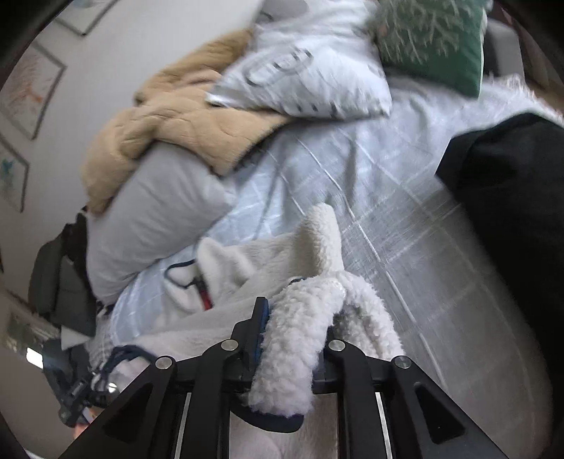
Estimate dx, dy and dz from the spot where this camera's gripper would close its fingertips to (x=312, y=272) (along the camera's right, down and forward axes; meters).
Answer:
(0.031, -0.009, 0.099)

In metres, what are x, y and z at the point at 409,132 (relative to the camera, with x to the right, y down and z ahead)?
(0.191, -0.173, 0.252)

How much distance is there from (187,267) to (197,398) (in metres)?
0.420

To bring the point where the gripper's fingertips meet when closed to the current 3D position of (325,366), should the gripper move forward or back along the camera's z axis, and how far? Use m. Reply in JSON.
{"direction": "back", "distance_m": 0.056}

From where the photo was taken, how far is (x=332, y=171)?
1.051 feet

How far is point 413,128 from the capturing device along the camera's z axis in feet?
0.824

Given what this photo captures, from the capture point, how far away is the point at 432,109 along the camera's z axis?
238 millimetres

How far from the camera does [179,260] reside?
49.4cm

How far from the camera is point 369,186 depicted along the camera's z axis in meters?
0.253

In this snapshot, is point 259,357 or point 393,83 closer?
point 259,357

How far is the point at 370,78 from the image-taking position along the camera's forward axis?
28.3cm

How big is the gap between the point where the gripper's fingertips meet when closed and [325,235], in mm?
116

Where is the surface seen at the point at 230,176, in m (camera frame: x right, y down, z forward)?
(-0.114, -0.153, 0.445)

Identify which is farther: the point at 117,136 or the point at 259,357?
the point at 117,136

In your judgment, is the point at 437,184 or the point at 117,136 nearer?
the point at 437,184

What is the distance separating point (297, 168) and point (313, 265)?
0.216 meters

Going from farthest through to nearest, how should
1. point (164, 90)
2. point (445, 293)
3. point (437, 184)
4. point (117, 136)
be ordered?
point (164, 90) > point (117, 136) > point (437, 184) > point (445, 293)

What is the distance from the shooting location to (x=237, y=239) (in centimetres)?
39.7

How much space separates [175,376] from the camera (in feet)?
0.207

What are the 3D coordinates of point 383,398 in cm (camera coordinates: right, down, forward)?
(3.8, 5.7, 6.1)

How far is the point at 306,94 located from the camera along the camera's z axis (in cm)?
32.2

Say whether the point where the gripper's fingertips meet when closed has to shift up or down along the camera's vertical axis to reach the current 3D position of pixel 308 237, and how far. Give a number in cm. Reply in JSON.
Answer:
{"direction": "up", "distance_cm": 4.8}

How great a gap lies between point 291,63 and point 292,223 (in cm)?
31.8

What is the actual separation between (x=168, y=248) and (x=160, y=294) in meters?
0.124

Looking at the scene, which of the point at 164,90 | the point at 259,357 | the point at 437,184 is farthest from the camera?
the point at 164,90

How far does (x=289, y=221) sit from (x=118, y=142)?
1.498ft

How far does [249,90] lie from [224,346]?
1.428ft
